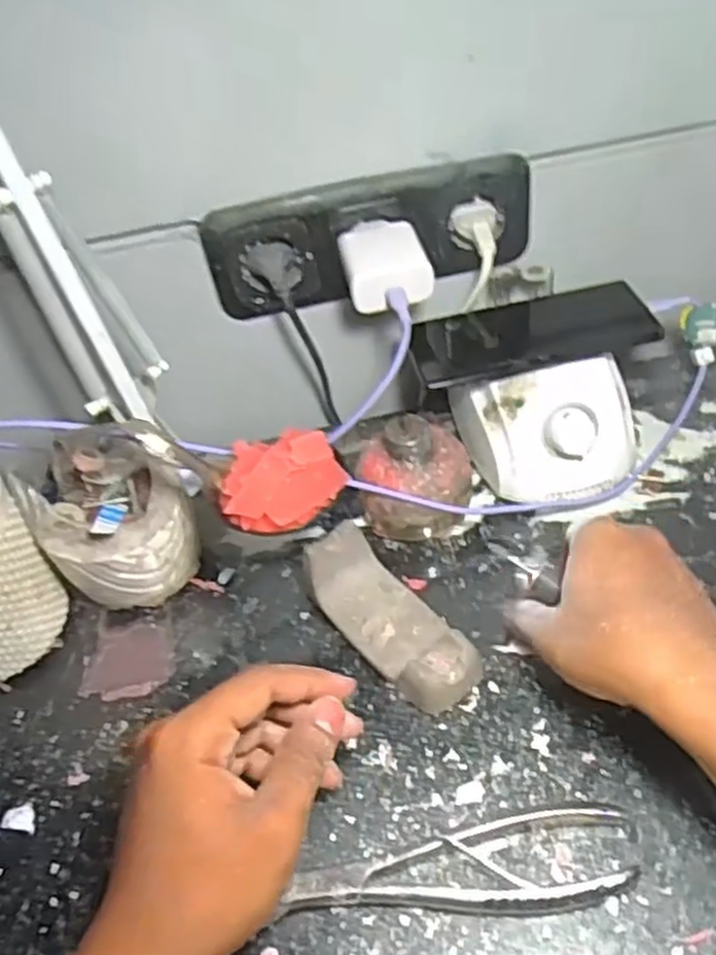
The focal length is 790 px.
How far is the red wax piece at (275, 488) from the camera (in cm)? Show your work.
Edges: (220, 484), (346, 484)
Actual size ≈ 6.7 cm
Apparent size = 346 − 220 = 126 px
Distance from the camera = focal length × actual size / apparent size = 790 × 6.7 / 126 = 42.0 cm
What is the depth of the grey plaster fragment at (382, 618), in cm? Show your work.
Edges: (310, 543), (463, 700)
Actual size ≈ 12.8 cm
Apparent size = √((463 − 310)² + (700 − 543)²) = 219 px
Distance from the camera = focal length × actual size / apparent size = 790 × 12.8 / 219 = 46.2 cm
